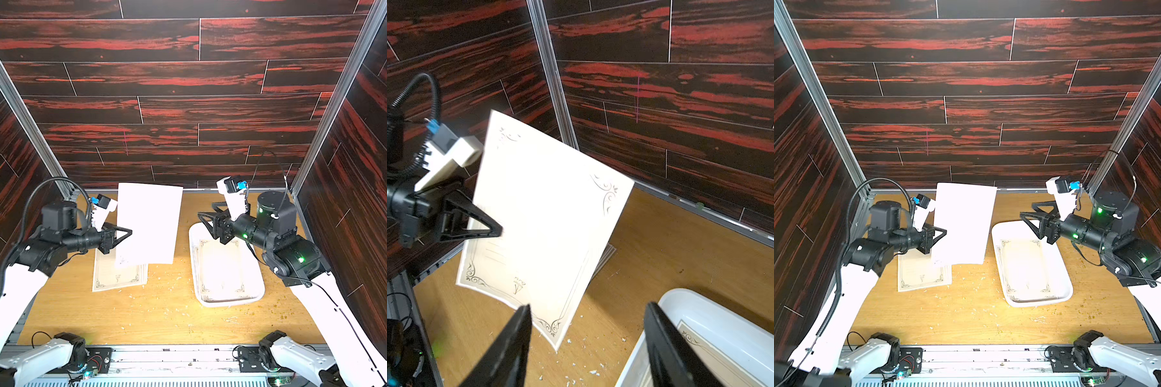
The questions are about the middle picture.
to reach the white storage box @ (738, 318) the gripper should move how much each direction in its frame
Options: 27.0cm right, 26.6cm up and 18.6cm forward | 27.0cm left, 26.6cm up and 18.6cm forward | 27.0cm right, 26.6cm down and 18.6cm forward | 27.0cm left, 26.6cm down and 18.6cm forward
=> 27.0cm right, 26.6cm down and 18.6cm forward
